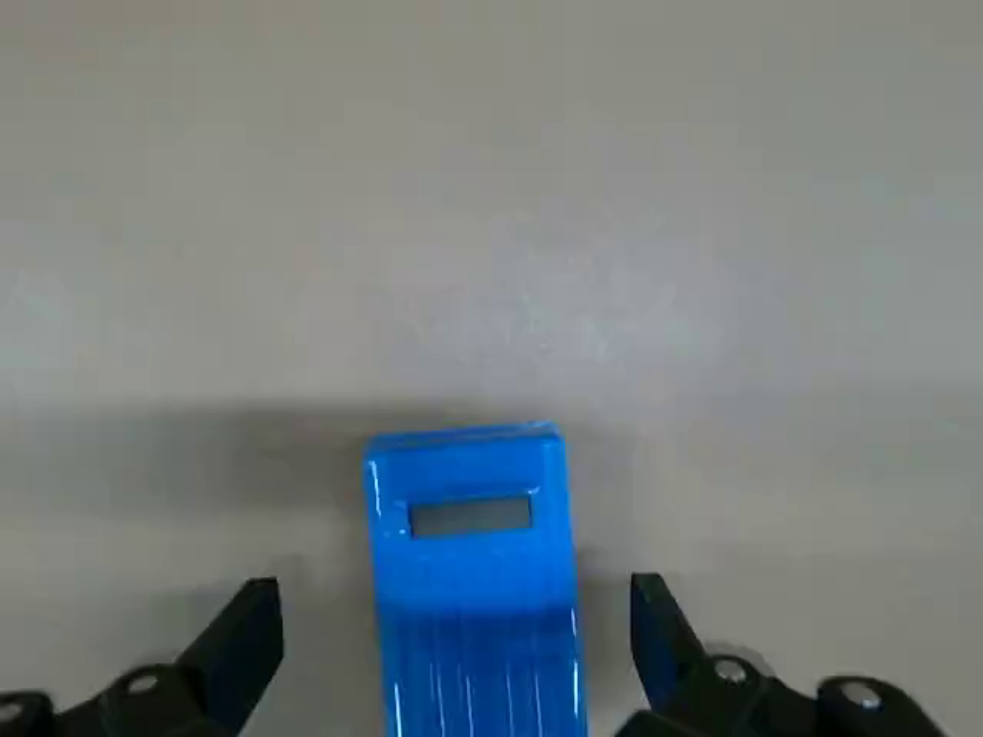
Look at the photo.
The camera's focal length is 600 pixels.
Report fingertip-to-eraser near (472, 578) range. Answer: About 9 mm
